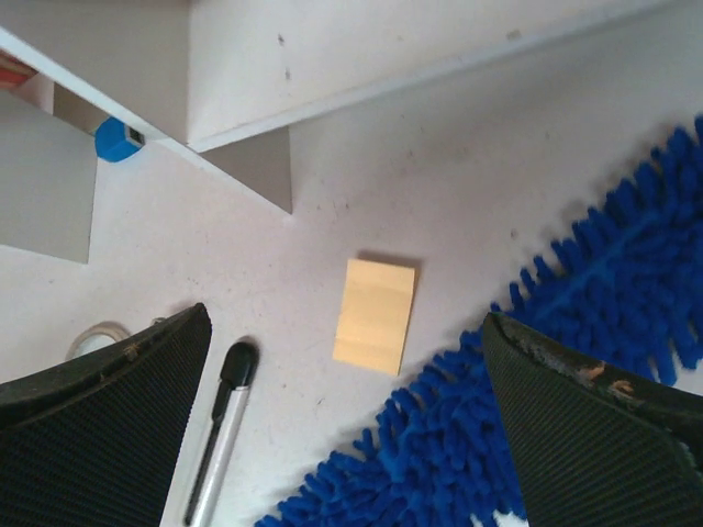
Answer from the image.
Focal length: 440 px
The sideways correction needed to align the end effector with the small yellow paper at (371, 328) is 0.016 m to the right.
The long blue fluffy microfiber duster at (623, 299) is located 0.164 m from the end effector's fingertips.
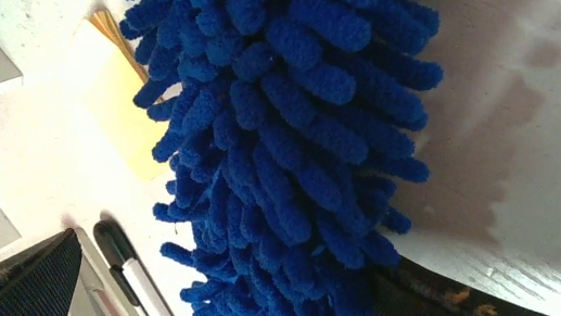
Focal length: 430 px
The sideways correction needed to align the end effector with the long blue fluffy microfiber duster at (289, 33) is 0.018 m to the right.
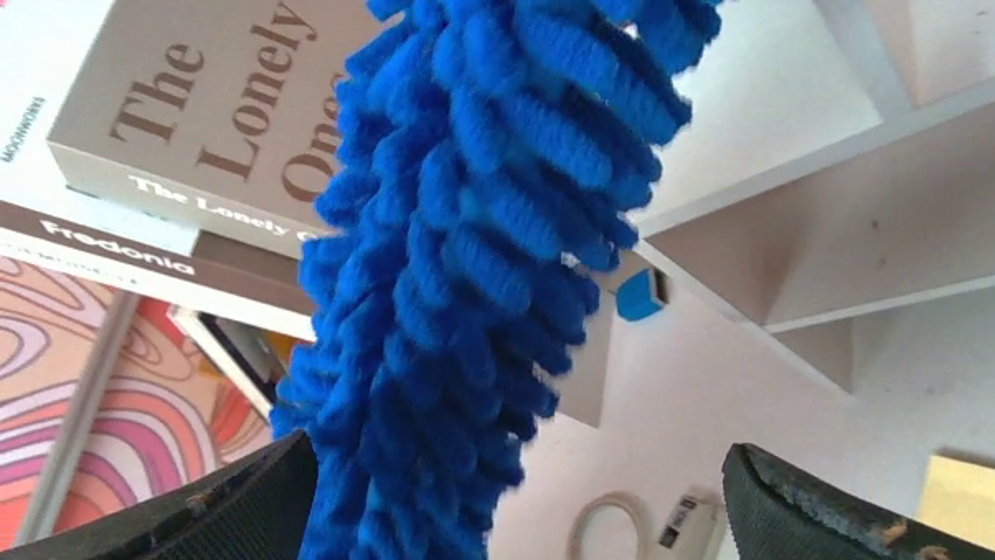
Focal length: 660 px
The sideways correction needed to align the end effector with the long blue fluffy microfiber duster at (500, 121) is 0.003 m to the left.
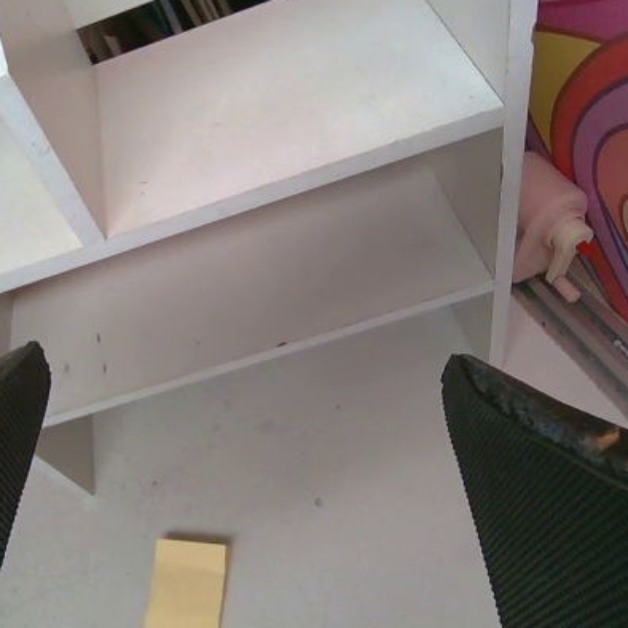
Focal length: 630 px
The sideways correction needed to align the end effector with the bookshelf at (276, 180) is 0.011 m to the right.
